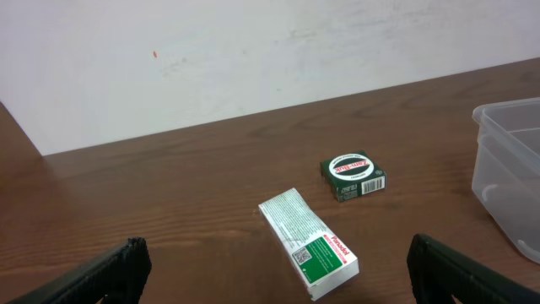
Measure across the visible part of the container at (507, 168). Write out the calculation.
True size ≈ 12.5 cm
Opposite edges: (506, 102), (506, 235)
Apparent size = 235 - 102 = 133 px
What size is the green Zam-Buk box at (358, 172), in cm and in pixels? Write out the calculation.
True size ≈ 6.5 cm
Opposite edges: (328, 182), (378, 167)
Apparent size = √((378 - 328)² + (182 - 167)²) = 52 px
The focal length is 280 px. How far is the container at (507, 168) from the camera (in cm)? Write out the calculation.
Distance = focal length × true size / apparent size = 280 × 12.5 / 133 = 26.3 cm
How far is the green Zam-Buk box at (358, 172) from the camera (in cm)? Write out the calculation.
Distance = focal length × true size / apparent size = 280 × 6.5 / 52 = 35.0 cm
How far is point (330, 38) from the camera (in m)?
0.54
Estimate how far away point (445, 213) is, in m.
0.29
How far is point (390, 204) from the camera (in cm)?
31.9
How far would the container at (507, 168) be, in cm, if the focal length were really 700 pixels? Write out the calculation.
Distance = focal length × true size / apparent size = 700 × 12.5 / 133 = 65.8 cm
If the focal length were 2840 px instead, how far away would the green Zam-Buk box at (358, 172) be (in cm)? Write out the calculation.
Distance = focal length × true size / apparent size = 2840 × 6.5 / 52 = 355.0 cm
